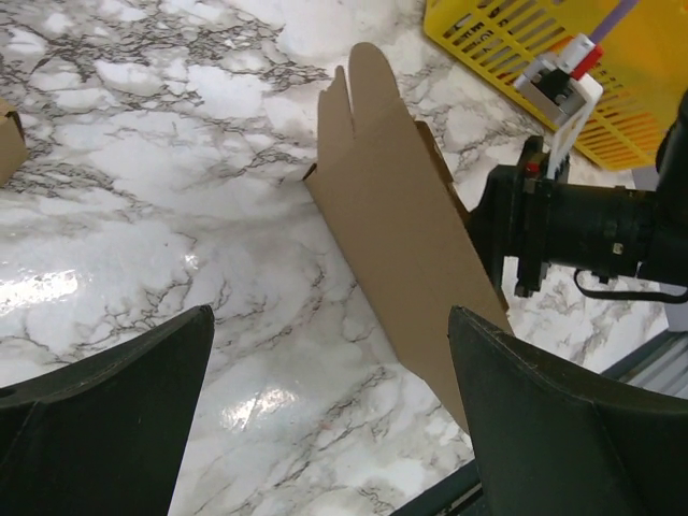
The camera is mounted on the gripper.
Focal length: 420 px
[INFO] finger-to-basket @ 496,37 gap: 15.5 inches
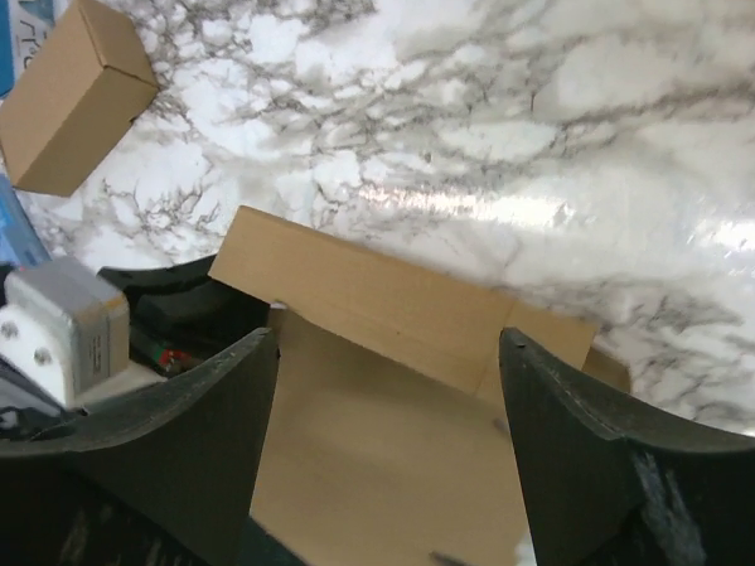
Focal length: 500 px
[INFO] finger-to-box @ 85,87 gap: 17.2 inches
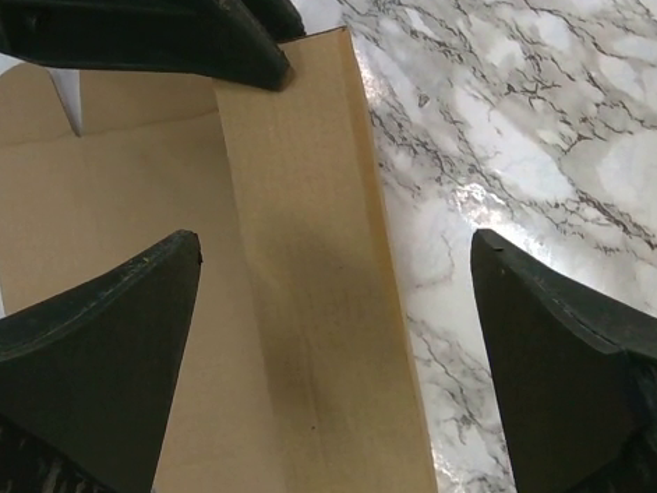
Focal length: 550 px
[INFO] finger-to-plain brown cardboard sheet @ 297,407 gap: 2.6 inches
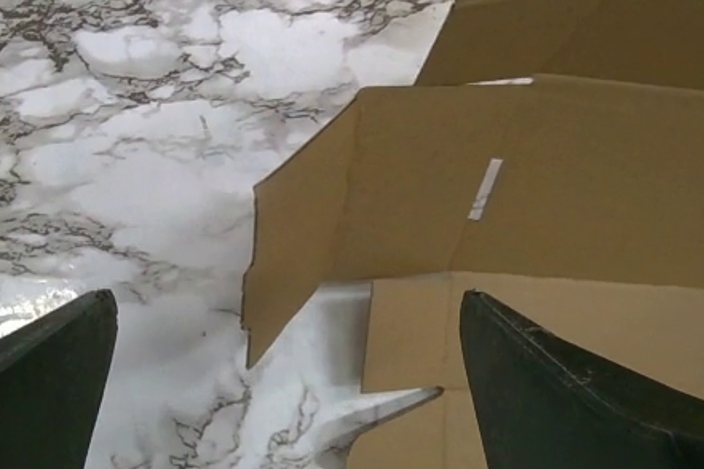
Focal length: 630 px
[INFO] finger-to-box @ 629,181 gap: 5.6 inches
